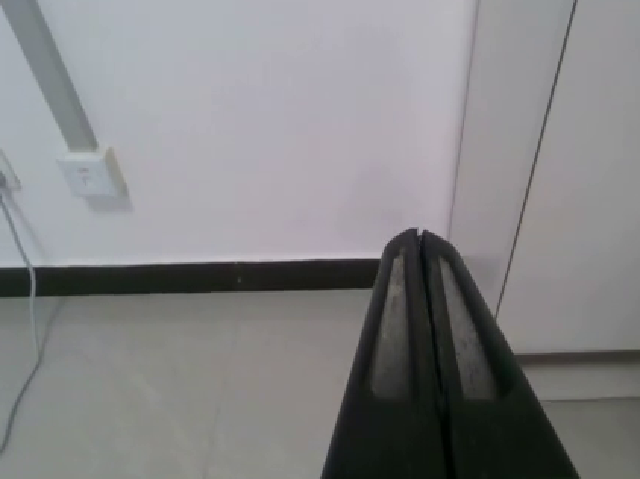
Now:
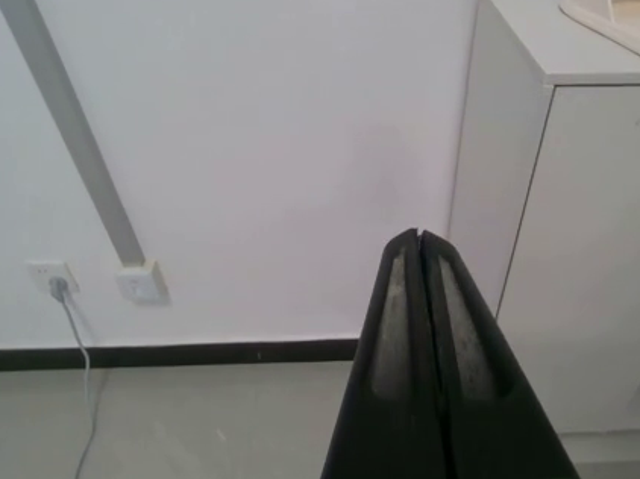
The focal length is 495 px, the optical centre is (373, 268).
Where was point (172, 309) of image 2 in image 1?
[132, 214]
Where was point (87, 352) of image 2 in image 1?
[35, 274]
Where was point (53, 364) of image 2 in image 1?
out of view
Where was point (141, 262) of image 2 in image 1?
[92, 147]
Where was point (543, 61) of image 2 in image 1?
out of view
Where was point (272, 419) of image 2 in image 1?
[252, 350]
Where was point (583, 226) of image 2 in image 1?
out of view
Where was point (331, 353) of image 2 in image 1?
[323, 279]
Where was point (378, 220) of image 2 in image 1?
[377, 89]
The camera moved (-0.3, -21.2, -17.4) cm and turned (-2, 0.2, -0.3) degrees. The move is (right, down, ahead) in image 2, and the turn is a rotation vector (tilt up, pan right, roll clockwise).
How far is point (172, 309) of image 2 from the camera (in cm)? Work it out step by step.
Match in image 1: (132, 214)
Lens distortion: small
Corrected for the turn = (132, 214) rotated by (2, -0.2, 0.3) degrees = (129, 195)
Shift in y = 195 − 309 = -114 px
Pixels from centre = 195 − 268 = -73 px
Depth = (focal length × move down − pixels from centre × move ahead) / shift = (495 × (-21.2) − (-73) × (-17.4)) / (-114) = (-10494 − 1270.2) / (-114) = -11764.2 / (-114) = 103.2 cm
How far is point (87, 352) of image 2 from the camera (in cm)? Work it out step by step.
Match in image 1: (35, 274)
Lens distortion: small
Corrected for the turn = (35, 274) rotated by (2, -0.2, 0.3) degrees = (32, 255)
Shift in y = 255 − 352 = -97 px
Pixels from centre = 255 − 268 = -13 px
Depth = (focal length × move down − pixels from centre × move ahead) / shift = (495 × (-21.2) − (-13) × (-17.4)) / (-97) = (-10494 − 226.2) / (-97) = -10720.2 / (-97) = 110.5 cm
